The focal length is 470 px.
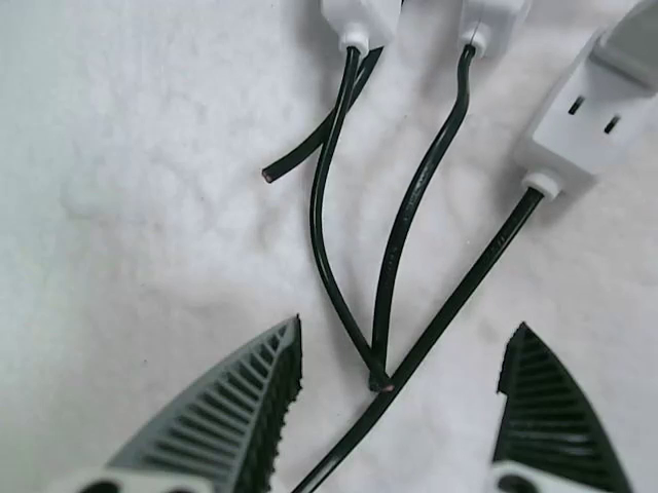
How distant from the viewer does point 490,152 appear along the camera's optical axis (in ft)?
0.504

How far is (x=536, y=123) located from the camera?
0.138m

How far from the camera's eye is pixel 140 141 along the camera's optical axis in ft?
0.575

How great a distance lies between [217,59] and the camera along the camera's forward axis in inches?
6.87

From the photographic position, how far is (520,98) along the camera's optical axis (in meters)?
0.154

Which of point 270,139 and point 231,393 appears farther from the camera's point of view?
point 270,139

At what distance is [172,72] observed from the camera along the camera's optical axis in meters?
0.177

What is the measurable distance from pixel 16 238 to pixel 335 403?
13.4 cm

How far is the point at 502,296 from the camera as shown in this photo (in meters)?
0.148

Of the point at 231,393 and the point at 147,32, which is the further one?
the point at 147,32

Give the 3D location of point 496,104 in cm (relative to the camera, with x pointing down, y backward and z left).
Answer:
(-4.5, -15.5, -5.9)

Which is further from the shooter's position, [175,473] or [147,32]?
[147,32]

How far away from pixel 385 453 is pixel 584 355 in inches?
2.67

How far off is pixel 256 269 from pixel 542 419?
3.89 inches

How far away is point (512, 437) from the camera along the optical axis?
89mm

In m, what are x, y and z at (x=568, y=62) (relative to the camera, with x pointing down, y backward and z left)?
(-0.058, -0.152, -0.081)

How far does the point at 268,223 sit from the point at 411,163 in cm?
5.3

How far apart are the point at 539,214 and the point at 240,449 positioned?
0.376ft

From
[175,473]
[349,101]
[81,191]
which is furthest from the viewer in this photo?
[81,191]

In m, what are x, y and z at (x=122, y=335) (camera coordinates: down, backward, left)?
(0.034, -0.166, 0.069)

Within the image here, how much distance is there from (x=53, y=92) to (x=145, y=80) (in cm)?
3.9

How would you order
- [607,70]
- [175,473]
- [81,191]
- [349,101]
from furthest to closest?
[81,191], [349,101], [607,70], [175,473]

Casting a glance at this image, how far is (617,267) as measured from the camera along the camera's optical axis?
0.471 feet
